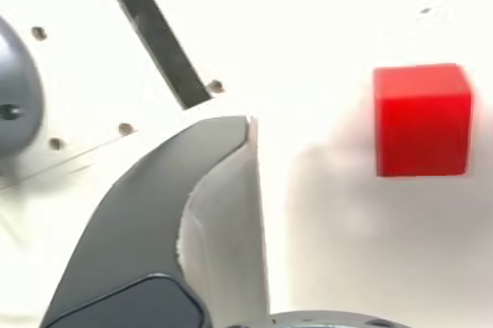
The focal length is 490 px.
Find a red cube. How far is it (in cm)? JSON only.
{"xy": [424, 103], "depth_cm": 20.1}
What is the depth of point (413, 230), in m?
0.28
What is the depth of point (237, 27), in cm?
24.3
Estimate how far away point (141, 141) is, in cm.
28.9
